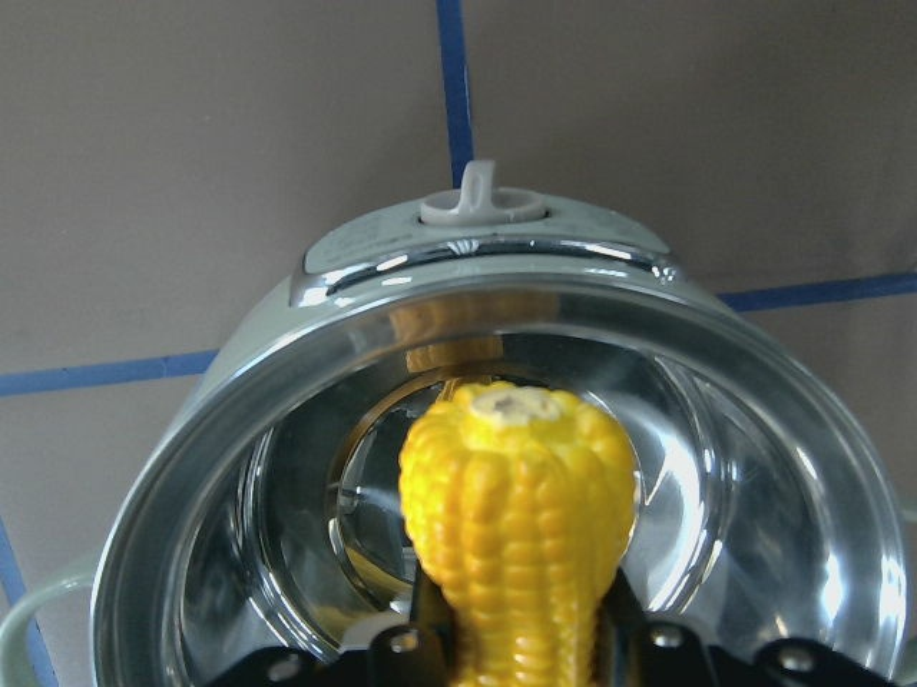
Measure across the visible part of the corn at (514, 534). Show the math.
Actual size: about 4.5 cm
Endpoints: (409, 534), (629, 534)
Apparent size = 629 - 409 = 220 px
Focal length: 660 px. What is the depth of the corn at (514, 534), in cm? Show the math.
Distance = focal length * actual size / apparent size = 660 * 4.5 / 220 = 13.5 cm
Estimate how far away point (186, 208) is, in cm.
28.5
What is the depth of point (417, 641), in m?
0.11
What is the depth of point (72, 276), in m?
0.29
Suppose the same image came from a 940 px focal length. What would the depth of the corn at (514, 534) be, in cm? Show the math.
Distance = focal length * actual size / apparent size = 940 * 4.5 / 220 = 19.2 cm
